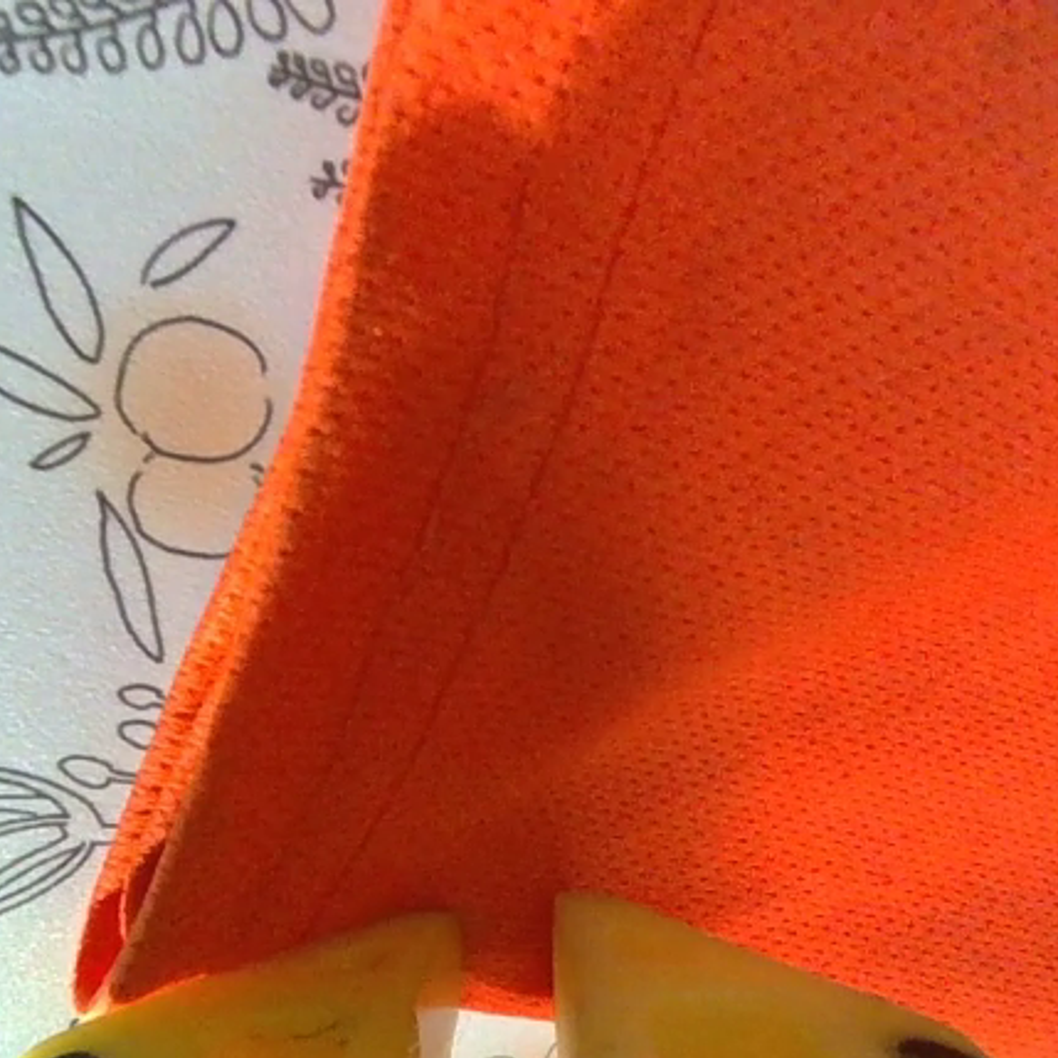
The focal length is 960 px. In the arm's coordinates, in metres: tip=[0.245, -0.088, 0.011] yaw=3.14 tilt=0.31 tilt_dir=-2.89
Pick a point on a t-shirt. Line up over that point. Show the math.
T-shirt: at (792, 494)
Going straight down, the gripper lands at: (498, 944)
Offset right in the image ≈ 0.026 m
Offset up in the image ≈ 0.044 m
Image right, in the arm's axes = (cos(yaw), sin(yaw)) = (cos(3.14), sin(3.14)) = (-1.000, 0.002)
Image up, in the arm's axes = (-sin(yaw), cos(yaw)) = (-0.002, -1.000)
Move = offset right · image right + offset up · image up = 0.026 · (-1.000, 0.002) + 0.044 · (-0.002, -1.000) = (-0.026, -0.044) m
Target = tip + move = (0.245, -0.088) + (-0.026, -0.044) = (0.219, -0.132) m
Distance to move = √((-0.026)² + (-0.044)²) = 0.051 m
Lined up before moving (within 0.02 m)? 0.051 ≥ 0.02, so no
